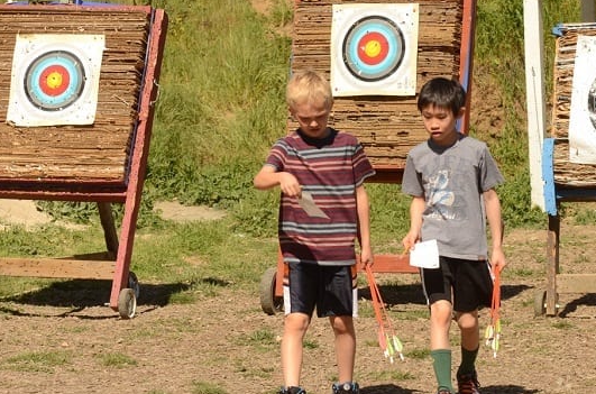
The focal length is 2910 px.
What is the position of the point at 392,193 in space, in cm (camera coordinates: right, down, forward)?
(90, -3, 2772)

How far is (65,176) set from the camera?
18459 millimetres

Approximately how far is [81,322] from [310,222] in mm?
5489

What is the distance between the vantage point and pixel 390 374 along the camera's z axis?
14860 mm

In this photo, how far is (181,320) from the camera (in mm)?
18075

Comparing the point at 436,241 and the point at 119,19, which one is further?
the point at 119,19

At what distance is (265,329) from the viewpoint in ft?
57.6

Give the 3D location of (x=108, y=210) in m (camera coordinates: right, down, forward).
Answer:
(-1.30, 0.09, 19.94)

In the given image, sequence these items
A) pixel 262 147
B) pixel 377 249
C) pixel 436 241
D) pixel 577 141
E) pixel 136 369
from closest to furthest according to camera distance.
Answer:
1. pixel 436 241
2. pixel 136 369
3. pixel 577 141
4. pixel 377 249
5. pixel 262 147

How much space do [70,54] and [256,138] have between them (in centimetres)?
1285

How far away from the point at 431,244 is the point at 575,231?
12.0 metres

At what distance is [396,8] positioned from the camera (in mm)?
19383

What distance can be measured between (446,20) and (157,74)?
196 centimetres

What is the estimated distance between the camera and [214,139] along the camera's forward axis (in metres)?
32.0

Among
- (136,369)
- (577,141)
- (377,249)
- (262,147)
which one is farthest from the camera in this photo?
(262,147)

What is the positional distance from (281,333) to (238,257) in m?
5.68

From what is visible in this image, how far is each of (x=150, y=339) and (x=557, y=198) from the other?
2.84m

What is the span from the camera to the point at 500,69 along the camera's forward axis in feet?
108

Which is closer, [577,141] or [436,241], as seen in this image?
[436,241]

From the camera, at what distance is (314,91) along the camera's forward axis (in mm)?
12472

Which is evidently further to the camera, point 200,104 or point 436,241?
point 200,104

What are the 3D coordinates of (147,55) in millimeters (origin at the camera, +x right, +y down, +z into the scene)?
(-980, -921, 18979)

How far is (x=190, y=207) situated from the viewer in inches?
1083
